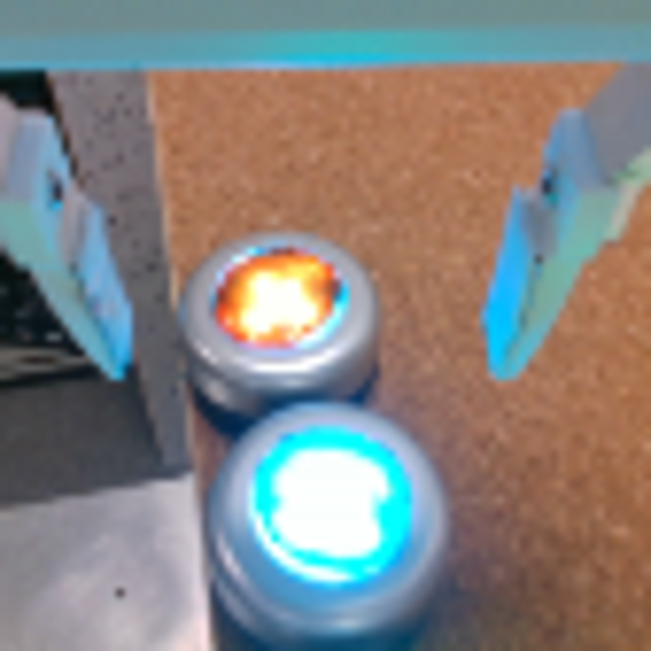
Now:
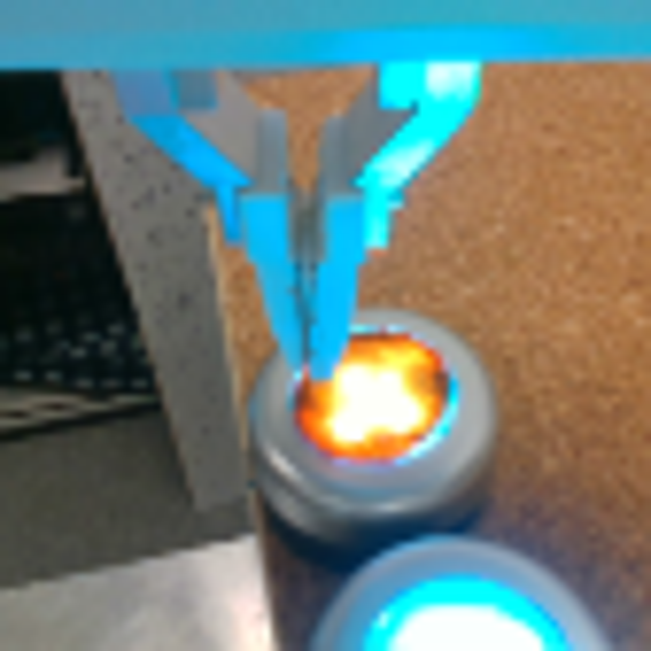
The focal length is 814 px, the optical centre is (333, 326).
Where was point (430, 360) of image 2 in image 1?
[325, 271]
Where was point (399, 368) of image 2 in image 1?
[299, 276]
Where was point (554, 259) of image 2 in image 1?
[450, 204]
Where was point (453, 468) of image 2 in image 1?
[336, 354]
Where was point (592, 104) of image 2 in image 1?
[499, 74]
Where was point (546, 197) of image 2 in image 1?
[450, 153]
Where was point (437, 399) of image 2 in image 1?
[328, 301]
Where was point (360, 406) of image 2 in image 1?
[266, 305]
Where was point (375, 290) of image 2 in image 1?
[296, 223]
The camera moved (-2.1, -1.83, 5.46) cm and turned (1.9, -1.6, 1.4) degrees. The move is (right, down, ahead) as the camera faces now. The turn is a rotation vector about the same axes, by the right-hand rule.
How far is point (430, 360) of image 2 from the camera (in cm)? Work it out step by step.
Same point in image 1: (325, 271)
Lens distortion: small
Corrected for the turn = (325, 271) rotated by (-1.9, 1.6, -1.4) degrees = (347, 298)
Shift in x = 347 - 430 = -83 px
Pixels from centre = 347 - 333 = 14 px
Depth = (focal length × move right - pixels from centre × move ahead) / shift = (814 × (-2.1) - 14 × 5.46) / (-83) = (-1709.4 - 76.44) / (-83) = -1785.84 / (-83) = 21.5 cm
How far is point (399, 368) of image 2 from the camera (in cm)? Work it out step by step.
Same point in image 1: (299, 276)
Lens distortion: small
Corrected for the turn = (299, 276) rotated by (-1.9, 1.6, -1.4) degrees = (321, 304)
Shift in x = 321 - 399 = -78 px
Pixels from centre = 321 - 333 = -12 px
Depth = (focal length × move right - pixels from centre × move ahead) / shift = (814 × (-2.1) - (-12) × 5.46) / (-78) = (-1709.4 - (-65.52)) / (-78) = -1643.88 / (-78) = 21.1 cm
